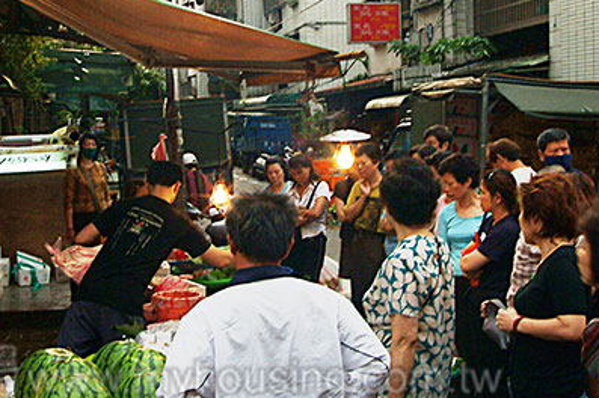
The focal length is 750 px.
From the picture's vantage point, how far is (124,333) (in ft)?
15.9

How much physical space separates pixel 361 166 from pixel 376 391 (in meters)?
4.40

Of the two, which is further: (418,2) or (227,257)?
(418,2)

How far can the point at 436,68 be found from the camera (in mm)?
20893

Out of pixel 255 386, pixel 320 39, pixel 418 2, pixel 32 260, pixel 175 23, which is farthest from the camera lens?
pixel 320 39

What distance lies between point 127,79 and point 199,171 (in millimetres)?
7841

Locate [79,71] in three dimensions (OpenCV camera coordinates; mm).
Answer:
(-5994, -3486, 20267)

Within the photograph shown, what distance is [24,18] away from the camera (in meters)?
9.48

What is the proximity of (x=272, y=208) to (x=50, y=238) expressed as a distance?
25.0 ft

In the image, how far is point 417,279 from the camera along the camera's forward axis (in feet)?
12.6

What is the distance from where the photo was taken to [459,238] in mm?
6165

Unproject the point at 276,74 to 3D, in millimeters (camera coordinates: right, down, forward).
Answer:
(-278, -1540, 9138)

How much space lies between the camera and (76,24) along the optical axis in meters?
7.14

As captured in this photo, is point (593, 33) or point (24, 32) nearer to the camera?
point (24, 32)

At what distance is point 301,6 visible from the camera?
3814 cm

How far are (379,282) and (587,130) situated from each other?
11.6m

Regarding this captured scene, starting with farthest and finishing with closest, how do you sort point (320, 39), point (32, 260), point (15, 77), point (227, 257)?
1. point (320, 39)
2. point (15, 77)
3. point (32, 260)
4. point (227, 257)

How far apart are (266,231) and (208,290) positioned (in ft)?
11.0

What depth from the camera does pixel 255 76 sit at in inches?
373

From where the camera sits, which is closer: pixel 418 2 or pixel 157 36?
pixel 157 36

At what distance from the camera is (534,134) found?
15.2 meters

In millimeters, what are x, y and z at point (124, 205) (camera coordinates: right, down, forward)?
(-1133, 38, 4891)

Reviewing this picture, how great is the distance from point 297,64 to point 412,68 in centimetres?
1556
